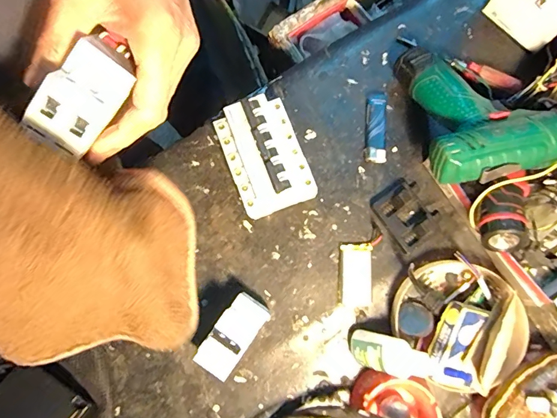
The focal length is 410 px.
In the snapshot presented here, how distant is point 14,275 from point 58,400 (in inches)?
8.96

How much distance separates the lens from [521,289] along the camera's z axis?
0.419 m

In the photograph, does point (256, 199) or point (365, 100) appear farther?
point (365, 100)

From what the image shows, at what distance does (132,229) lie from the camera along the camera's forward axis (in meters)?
0.251

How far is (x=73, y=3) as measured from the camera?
9.85 inches

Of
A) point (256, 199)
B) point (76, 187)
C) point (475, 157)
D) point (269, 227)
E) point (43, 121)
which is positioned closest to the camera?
point (76, 187)

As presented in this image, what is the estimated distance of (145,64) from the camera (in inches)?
10.20

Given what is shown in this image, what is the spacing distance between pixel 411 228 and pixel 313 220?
11.0 centimetres

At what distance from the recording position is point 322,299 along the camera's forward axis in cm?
45.6

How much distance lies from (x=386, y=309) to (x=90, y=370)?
320 mm

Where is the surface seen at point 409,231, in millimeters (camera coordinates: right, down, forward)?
(145, 25, 445)

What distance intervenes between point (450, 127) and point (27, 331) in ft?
1.292

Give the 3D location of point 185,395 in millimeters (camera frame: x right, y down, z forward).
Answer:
(-98, 199, 451)

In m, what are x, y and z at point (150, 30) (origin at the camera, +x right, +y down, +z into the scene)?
(-0.075, -0.105, 0.251)

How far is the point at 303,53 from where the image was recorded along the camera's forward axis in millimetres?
580

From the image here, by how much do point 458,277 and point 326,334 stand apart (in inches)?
6.27

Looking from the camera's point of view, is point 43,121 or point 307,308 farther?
point 307,308

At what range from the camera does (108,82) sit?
264 millimetres

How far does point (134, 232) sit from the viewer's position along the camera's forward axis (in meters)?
0.252

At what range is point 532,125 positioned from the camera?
0.363m

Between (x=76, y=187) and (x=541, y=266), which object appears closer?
(x=76, y=187)

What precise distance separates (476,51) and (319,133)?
222 millimetres

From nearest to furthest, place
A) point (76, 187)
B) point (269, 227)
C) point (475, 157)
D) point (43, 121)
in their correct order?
point (76, 187)
point (43, 121)
point (475, 157)
point (269, 227)
